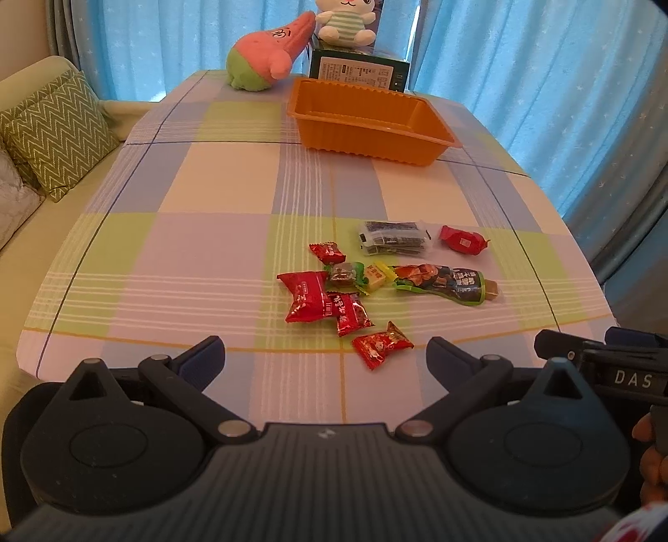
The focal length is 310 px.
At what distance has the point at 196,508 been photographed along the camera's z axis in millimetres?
36

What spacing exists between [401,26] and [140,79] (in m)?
1.03

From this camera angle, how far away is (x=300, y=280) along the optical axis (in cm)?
27.7

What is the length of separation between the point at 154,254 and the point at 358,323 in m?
0.23

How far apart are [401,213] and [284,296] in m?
0.20

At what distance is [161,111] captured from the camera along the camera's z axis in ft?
1.67

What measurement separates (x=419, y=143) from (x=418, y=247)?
184mm

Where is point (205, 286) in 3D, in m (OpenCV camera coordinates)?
(-0.120, 0.023, 0.292)

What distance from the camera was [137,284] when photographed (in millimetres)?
279

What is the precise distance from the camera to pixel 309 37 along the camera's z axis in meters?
0.59

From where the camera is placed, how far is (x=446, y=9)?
0.64 metres

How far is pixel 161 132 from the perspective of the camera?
0.46m

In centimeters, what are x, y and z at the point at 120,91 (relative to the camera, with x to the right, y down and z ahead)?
(-90.4, -75.2, 98.4)

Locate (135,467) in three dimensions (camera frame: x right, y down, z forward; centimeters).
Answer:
(-3.6, 3.9, 4.1)

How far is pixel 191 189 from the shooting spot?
378mm

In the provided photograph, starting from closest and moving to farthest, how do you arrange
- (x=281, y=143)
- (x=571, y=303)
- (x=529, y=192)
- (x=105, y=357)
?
(x=105, y=357), (x=571, y=303), (x=281, y=143), (x=529, y=192)

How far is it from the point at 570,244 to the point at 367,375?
46.0 centimetres

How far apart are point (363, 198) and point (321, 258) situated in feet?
0.46

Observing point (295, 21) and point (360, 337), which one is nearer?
point (360, 337)

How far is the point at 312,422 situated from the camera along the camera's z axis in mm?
227

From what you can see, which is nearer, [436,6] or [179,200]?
[179,200]

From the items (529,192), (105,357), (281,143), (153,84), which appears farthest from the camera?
(153,84)

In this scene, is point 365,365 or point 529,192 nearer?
point 365,365
